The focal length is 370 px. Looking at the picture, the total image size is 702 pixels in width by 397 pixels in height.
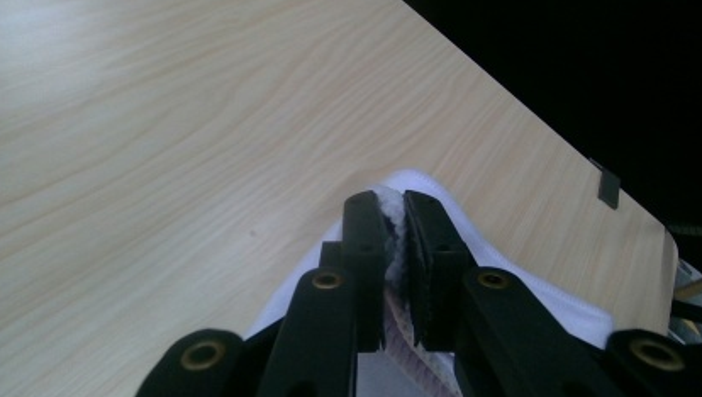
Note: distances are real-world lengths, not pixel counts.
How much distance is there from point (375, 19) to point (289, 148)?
7.45 inches

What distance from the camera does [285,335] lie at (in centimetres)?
5.6

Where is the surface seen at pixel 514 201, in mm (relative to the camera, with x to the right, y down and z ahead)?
(136, 2, 304)

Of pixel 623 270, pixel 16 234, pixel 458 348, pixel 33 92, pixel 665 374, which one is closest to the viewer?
pixel 665 374

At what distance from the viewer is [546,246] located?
292 millimetres

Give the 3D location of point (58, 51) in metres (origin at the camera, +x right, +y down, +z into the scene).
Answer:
(-0.182, -0.091, 0.229)

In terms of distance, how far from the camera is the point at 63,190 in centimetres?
19.3

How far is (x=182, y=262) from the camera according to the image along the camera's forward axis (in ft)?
0.64

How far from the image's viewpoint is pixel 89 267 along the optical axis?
181 mm

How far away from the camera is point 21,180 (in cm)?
18.9

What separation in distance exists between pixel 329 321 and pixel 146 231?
17.4 cm

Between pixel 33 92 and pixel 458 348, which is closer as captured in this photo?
pixel 458 348

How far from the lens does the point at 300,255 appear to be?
22.0cm

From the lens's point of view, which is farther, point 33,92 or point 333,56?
point 333,56

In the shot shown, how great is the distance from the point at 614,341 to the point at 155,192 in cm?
21.6

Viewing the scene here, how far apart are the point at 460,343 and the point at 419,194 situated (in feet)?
0.16

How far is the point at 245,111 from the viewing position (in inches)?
10.07

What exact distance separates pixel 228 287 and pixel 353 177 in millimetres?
112

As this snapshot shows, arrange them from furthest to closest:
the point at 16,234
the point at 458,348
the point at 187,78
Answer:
the point at 187,78 → the point at 16,234 → the point at 458,348

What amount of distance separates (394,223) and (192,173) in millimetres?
158

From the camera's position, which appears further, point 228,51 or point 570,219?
point 570,219

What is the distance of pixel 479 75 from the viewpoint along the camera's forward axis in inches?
14.69

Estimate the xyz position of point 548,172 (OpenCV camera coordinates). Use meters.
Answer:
(0.182, -0.024, 0.337)
